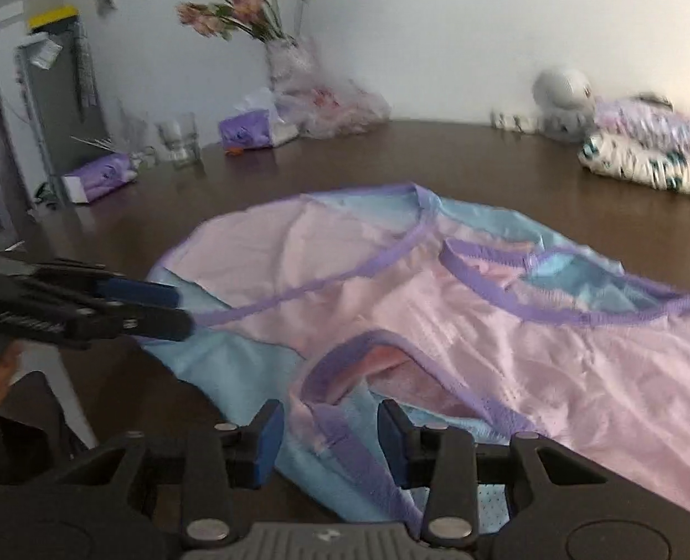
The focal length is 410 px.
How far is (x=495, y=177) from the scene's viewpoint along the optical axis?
45.3 centimetres

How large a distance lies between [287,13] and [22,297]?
0.987 meters

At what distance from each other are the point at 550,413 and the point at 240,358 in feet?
0.548

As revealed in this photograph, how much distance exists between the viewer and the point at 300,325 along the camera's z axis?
244 mm

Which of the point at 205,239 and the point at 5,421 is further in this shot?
the point at 5,421

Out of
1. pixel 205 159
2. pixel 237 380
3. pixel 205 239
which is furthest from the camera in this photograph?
pixel 205 159

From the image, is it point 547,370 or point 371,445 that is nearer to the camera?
point 371,445

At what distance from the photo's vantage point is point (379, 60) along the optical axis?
858mm

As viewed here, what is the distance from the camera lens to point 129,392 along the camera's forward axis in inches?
8.78

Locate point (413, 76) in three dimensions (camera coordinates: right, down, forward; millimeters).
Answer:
(151, -450, 827)

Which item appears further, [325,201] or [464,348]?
[325,201]

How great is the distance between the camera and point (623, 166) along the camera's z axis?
0.397m

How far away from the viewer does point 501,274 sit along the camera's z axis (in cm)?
25.4

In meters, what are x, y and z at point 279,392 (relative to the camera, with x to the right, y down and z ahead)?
(-0.033, 0.056, 0.201)

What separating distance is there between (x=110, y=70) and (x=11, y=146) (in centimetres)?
205.9

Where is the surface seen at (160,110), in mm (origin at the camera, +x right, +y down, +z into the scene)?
(-916, -871, 1829)

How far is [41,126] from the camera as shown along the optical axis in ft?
7.554

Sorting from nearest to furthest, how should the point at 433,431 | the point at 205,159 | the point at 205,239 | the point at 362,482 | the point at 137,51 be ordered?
the point at 433,431
the point at 362,482
the point at 205,239
the point at 205,159
the point at 137,51

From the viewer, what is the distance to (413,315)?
23.1 centimetres

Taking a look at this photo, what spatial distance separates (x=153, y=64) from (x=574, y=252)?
82.82 inches

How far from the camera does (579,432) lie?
150 mm

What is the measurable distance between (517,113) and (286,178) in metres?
0.464

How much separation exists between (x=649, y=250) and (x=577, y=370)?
0.177 metres
